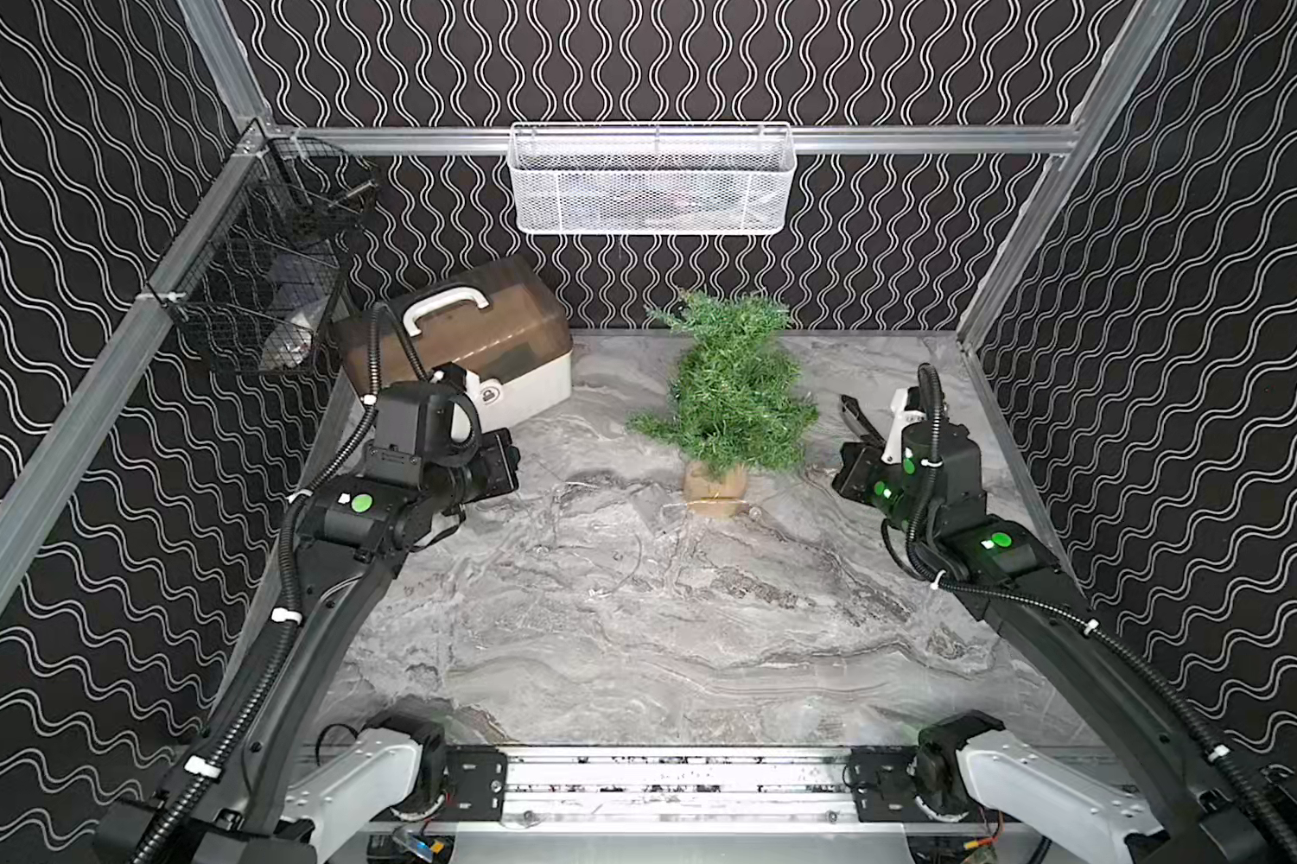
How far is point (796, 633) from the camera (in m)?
0.875
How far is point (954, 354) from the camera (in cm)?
120.3
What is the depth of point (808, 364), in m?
1.183
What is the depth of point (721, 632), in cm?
87.6
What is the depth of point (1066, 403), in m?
0.979
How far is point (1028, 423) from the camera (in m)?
1.089
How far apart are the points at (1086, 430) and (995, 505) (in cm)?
16.5
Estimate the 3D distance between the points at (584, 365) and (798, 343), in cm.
40.7
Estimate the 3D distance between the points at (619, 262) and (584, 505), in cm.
44.9
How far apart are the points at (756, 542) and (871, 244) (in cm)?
55.4
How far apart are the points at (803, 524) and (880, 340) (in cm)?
44.7
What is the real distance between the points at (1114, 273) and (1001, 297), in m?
0.274
